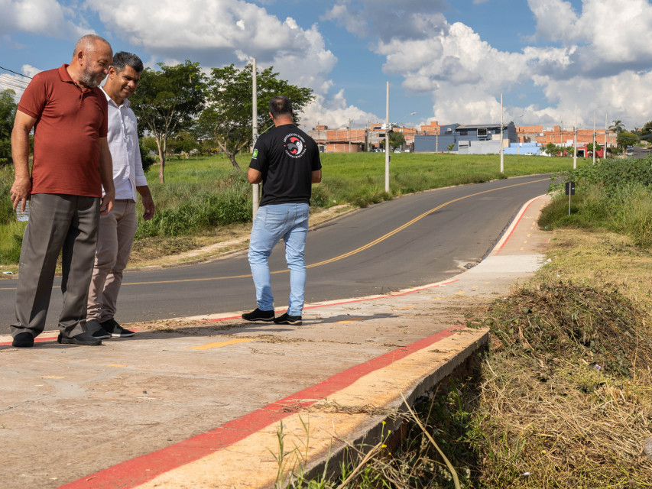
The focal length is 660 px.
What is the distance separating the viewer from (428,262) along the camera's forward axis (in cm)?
1893

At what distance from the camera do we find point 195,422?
7.39 feet

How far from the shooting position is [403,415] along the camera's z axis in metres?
2.38

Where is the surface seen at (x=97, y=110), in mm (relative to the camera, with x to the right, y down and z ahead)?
(-1478, -867, 4269)

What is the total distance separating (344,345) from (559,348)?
4.94 ft

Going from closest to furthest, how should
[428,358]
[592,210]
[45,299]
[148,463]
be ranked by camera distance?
[148,463], [428,358], [45,299], [592,210]

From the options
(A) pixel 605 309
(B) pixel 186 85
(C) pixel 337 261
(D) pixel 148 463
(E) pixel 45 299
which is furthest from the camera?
(B) pixel 186 85

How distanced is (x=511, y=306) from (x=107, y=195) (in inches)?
127

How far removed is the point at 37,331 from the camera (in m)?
4.04

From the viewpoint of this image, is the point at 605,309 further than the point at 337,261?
No

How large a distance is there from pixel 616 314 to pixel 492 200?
108 feet

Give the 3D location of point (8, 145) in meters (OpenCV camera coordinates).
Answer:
(-27.95, -8.72, 58.13)

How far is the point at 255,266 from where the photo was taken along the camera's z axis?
594cm

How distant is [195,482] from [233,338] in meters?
3.07

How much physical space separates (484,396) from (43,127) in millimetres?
3051

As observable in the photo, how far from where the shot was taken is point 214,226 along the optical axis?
2675 centimetres

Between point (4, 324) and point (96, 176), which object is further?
point (4, 324)

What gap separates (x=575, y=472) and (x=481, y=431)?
1.42 ft

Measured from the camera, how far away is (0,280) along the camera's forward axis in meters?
12.8

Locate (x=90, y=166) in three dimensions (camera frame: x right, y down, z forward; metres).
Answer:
(-1.51, -0.50, 4.22)

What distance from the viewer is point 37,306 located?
13.3ft

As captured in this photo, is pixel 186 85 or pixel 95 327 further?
pixel 186 85

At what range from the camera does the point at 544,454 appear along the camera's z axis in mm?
2993
